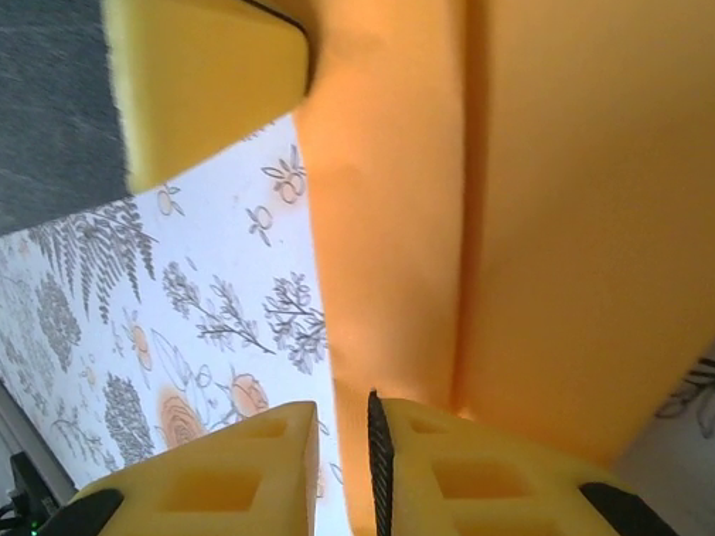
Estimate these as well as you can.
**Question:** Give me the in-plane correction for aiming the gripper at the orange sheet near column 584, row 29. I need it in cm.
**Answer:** 3.1 to the right, 6.3 up

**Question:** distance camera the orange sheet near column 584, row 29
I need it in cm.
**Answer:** 7.3

